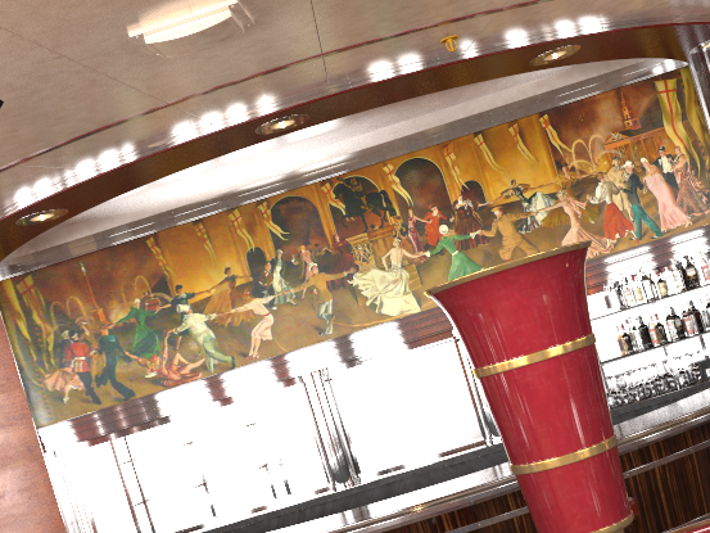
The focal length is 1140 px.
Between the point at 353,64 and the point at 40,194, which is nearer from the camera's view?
the point at 353,64

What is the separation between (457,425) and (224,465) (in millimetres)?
2097

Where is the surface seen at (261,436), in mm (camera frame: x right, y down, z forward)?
(-825, 1496, 10036)

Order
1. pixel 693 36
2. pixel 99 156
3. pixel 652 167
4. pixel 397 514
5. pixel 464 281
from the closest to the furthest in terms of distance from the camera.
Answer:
pixel 464 281 < pixel 397 514 < pixel 99 156 < pixel 693 36 < pixel 652 167

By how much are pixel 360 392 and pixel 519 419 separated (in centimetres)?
760

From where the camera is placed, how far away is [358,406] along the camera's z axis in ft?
32.6

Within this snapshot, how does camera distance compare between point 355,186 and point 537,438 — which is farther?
point 355,186

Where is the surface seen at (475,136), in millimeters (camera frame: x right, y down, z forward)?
(1031, -1100, 9759)

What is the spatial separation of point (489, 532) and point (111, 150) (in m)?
3.25

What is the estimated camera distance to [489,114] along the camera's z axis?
31.8 feet

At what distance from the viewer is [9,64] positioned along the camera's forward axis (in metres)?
5.13

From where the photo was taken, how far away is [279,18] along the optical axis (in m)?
5.55

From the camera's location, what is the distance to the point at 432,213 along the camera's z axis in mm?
9764

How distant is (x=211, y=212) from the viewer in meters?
9.92

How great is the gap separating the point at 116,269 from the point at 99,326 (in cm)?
52

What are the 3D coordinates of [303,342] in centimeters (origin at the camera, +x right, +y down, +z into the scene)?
(-44, 65, 984)

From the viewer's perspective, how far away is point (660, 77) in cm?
960

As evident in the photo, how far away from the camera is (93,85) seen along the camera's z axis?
5741mm

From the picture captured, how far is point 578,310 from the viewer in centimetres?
242

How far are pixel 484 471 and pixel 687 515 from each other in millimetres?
1312

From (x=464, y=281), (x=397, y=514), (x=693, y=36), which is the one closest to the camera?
(x=464, y=281)

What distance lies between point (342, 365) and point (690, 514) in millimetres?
3783

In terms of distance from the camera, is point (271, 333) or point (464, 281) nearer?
point (464, 281)
